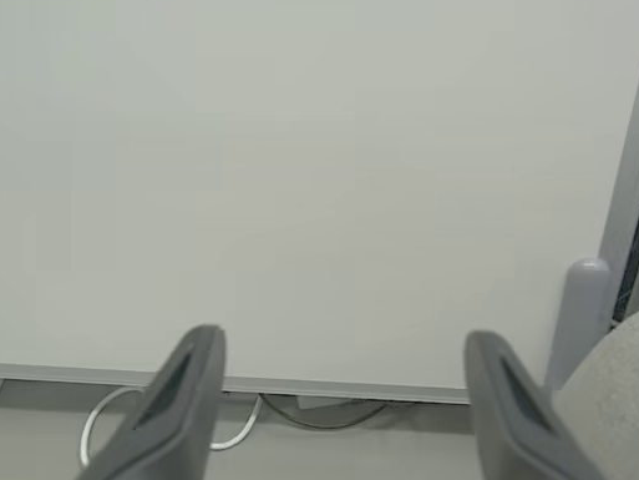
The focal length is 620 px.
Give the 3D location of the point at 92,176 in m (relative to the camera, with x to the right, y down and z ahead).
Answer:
(-0.216, -0.059, 0.602)

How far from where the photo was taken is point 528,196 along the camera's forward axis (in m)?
0.565

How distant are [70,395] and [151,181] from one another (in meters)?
0.350

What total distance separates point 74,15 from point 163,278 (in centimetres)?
25.0

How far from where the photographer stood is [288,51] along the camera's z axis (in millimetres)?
538

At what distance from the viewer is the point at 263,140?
0.570m

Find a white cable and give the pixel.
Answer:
[86, 435]

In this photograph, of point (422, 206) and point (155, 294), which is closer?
point (422, 206)

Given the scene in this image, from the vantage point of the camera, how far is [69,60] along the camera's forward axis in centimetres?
56.2

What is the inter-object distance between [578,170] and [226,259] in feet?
1.132

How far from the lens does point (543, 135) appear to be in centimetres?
54.2

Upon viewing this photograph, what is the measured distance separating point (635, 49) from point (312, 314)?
379 millimetres

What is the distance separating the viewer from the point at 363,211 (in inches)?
23.14

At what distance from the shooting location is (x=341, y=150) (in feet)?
1.858

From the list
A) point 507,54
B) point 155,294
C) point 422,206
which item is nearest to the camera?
point 507,54

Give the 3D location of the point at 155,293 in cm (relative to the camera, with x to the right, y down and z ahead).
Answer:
(-17.3, 5.7, 64.7)

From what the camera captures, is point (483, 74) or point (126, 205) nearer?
point (483, 74)

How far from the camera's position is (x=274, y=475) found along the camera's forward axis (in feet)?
2.120
